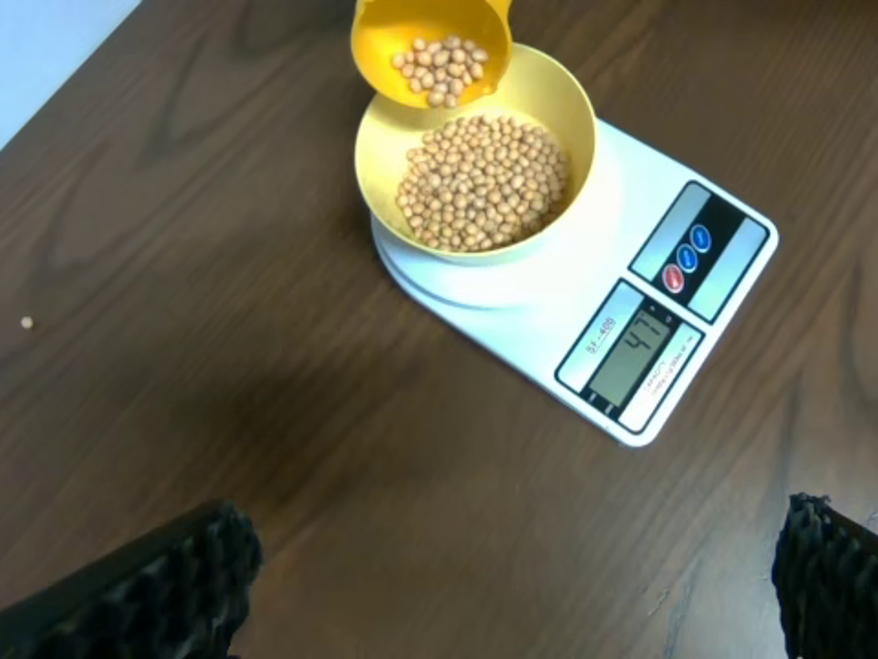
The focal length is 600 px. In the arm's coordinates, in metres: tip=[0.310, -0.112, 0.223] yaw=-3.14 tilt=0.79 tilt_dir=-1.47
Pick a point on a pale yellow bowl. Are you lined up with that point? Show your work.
Pale yellow bowl: pixel (584, 114)
Where the gripper would land if lowered vertically: (560, 536)
Error right in the image ≈ 0.016 m
Error up in the image ≈ 0.197 m
Image right, in the arm's axes = (cos(yaw), sin(yaw)) = (cos(-3.14), sin(-3.14)) = (-1.000, -0.002)
Image up, in the arm's axes = (-sin(yaw), cos(yaw)) = (0.002, -1.000)
Move = error right × image right + error up × image up = 0.016 × (-1.000, -0.002) + 0.197 × (0.002, -1.000) = (-0.016, -0.197) m
Target = tip + move = (0.310, -0.112) + (-0.016, -0.197) = (0.294, -0.309) m
Length of the move = √((-0.016)² + (-0.197)²) = 0.198 m
Lined up (within 0.02 m)? 0.198 ≥ 0.02, so no
